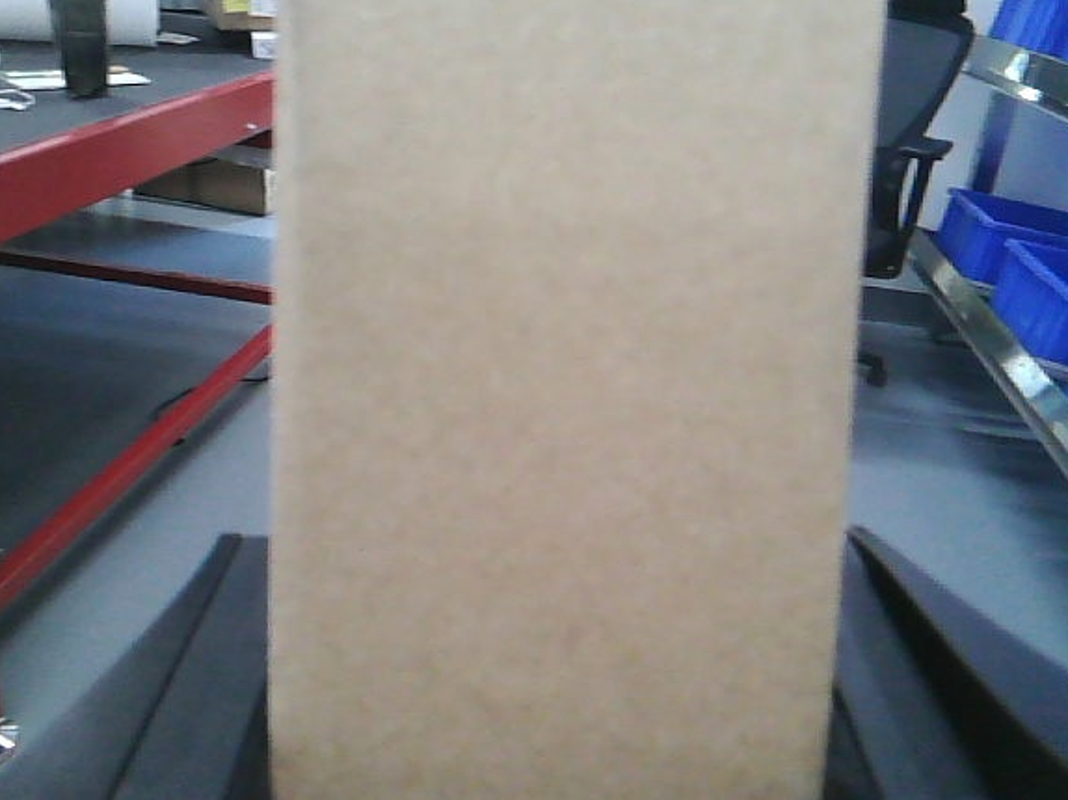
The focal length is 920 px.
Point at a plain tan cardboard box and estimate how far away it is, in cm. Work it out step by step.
Position in the image: (568, 352)
Opposite edges: (276, 367), (853, 372)
Size in the image = sqrt((853 - 276)**2 + (372 - 367)**2) = 577 px
Real size ~ 4.6 cm
Depth = focal length * real size / size in the image = 920 * 4.6 / 577 = 7.3 cm
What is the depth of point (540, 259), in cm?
7.2
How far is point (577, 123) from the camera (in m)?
0.07
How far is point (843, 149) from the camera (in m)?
0.07
